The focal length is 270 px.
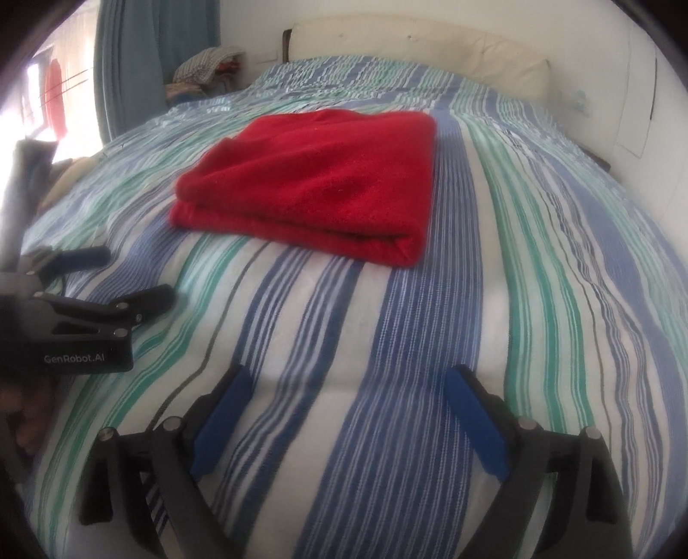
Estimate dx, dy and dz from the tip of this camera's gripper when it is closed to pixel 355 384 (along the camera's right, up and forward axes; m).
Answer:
(0.002, 0.004, -0.034)

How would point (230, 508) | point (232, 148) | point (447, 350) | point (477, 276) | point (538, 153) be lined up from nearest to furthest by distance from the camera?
point (230, 508) → point (447, 350) → point (477, 276) → point (232, 148) → point (538, 153)

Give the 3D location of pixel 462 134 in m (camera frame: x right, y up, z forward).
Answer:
(0.164, 0.229, 0.296)

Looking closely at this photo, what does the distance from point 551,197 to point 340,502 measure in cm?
29.9

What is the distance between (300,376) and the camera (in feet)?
0.328

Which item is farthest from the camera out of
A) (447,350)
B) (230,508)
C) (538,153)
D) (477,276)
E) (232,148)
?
(538,153)

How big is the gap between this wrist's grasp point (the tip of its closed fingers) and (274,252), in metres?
0.073

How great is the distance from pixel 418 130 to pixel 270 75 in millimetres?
1612

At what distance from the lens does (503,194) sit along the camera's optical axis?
0.617 feet

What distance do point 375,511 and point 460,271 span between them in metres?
0.118

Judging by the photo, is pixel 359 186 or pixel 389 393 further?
pixel 359 186

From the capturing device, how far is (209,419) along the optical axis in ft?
0.220

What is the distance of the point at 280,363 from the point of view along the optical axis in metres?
0.102

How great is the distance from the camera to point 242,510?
64mm

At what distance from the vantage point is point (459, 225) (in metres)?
0.157

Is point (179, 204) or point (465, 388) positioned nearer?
point (465, 388)

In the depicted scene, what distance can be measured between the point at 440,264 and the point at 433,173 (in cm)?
12.2

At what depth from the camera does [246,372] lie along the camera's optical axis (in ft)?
0.313

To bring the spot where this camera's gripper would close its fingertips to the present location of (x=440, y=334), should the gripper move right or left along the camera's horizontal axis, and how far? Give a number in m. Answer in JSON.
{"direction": "right", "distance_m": 0.039}

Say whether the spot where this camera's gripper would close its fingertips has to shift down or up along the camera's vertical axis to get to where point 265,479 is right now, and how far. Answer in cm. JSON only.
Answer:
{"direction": "down", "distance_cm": 2.7}

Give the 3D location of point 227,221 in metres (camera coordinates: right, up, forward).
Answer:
(-0.076, 0.047, 0.150)

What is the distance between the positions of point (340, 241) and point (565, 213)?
22.7cm

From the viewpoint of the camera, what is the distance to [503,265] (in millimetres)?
134

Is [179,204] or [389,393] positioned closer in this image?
[389,393]

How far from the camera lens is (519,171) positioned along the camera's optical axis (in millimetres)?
225

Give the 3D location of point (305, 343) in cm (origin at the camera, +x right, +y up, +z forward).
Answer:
(-1.7, -1.9, 10.6)

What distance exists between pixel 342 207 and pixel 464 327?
0.266ft
